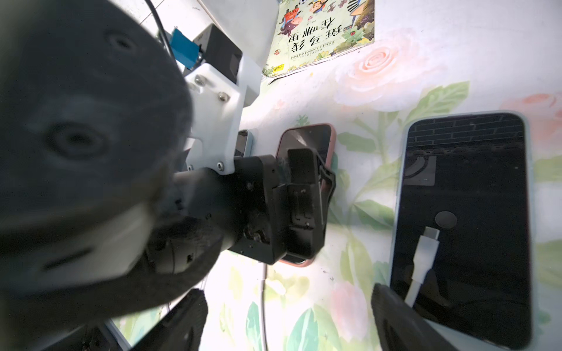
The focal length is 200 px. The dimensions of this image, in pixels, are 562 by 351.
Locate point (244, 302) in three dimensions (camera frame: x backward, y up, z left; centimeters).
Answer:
(-21.6, -12.3, 4.2)

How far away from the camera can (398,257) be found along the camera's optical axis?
0.154 m

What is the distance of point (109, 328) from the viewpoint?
0.325 m

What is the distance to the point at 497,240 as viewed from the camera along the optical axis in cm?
12.8

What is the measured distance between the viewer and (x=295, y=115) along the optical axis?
0.911ft

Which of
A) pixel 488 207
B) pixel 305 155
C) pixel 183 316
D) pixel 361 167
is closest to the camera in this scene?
pixel 183 316

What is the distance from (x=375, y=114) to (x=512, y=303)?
17.0 cm

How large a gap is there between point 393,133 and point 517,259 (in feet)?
0.400

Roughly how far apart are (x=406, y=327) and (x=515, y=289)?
0.110 metres

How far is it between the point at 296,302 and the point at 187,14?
0.346 metres

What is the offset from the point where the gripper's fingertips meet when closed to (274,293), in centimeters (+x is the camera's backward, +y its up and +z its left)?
(-10.7, -5.6, 0.9)

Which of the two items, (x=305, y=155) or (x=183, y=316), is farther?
(x=305, y=155)

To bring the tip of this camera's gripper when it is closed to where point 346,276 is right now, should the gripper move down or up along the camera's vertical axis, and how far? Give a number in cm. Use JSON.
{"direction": "down", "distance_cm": 2.7}

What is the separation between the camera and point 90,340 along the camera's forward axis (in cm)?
32.3

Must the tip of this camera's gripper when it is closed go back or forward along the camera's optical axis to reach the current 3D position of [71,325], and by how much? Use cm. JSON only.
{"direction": "back", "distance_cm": 3.8}

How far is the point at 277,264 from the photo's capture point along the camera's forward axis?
0.697 feet

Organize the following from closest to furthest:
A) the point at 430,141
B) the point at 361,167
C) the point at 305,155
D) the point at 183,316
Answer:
the point at 183,316
the point at 305,155
the point at 430,141
the point at 361,167

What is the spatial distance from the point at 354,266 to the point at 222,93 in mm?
165

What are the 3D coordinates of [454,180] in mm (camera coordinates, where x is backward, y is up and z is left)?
(-151, 1, -130)

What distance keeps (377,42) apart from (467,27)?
0.085 m

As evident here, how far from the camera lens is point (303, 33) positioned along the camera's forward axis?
0.326 meters

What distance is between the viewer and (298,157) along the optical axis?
0.117m

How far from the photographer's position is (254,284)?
0.716 ft

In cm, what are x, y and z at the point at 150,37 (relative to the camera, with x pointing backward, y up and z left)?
(-6.7, 4.5, 4.5)

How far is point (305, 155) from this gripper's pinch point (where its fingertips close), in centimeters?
6.9

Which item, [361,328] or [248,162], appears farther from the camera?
[361,328]

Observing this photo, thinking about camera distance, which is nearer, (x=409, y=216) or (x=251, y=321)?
(x=409, y=216)
